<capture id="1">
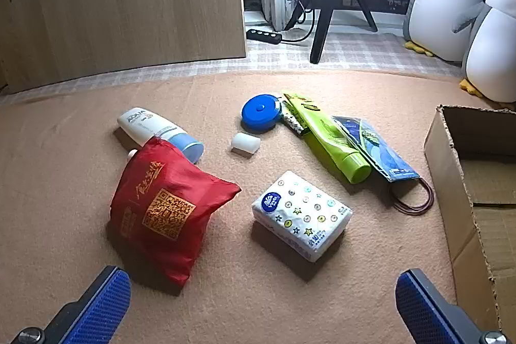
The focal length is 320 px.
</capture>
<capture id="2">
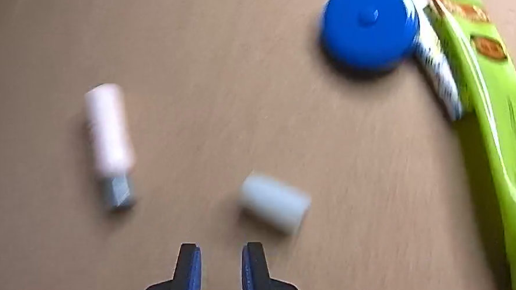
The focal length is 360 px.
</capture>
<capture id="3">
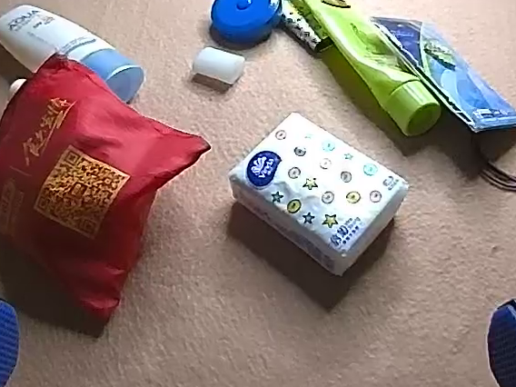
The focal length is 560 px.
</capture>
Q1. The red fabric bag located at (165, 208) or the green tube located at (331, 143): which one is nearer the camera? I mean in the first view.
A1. the red fabric bag

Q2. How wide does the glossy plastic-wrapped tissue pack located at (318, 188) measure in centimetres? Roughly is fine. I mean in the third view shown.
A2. 8 centimeters

